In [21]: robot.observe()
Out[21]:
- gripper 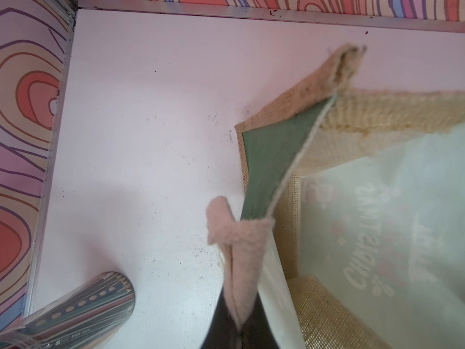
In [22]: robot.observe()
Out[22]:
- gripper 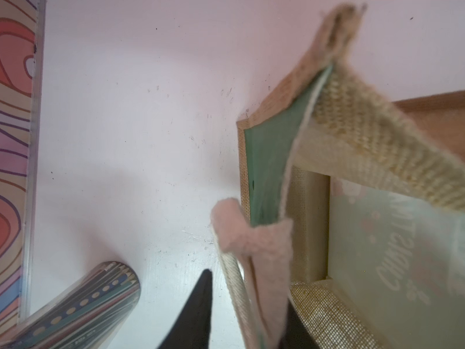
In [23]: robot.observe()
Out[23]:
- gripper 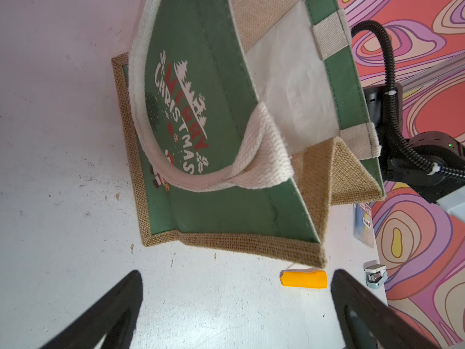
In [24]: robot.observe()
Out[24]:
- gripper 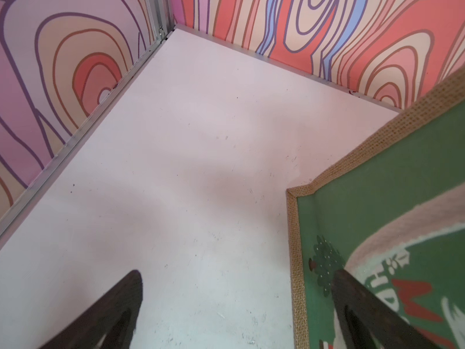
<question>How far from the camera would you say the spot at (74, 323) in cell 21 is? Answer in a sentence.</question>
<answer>It's 0.231 metres away.</answer>
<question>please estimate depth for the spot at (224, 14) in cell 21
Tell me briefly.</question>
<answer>Close to 0.361 metres.</answer>
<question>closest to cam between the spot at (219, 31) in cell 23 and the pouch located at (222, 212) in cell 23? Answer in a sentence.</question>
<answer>The spot at (219, 31) in cell 23 is nearer the lens.</answer>
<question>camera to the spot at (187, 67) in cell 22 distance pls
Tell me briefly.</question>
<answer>Depth: 0.283 metres.</answer>
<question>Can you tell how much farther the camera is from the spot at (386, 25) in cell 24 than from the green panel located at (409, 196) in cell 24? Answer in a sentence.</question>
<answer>My estimate is 0.185 metres.</answer>
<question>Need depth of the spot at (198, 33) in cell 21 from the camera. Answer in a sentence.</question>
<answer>The camera is 0.353 metres from the spot at (198, 33) in cell 21.</answer>
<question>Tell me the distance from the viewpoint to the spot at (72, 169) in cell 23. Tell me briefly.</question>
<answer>0.231 metres or so.</answer>
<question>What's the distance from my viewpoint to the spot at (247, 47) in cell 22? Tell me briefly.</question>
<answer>0.279 metres from the camera.</answer>
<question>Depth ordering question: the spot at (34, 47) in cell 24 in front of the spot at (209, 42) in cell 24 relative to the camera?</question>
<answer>yes</answer>
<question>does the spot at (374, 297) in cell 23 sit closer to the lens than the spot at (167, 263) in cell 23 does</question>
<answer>yes</answer>
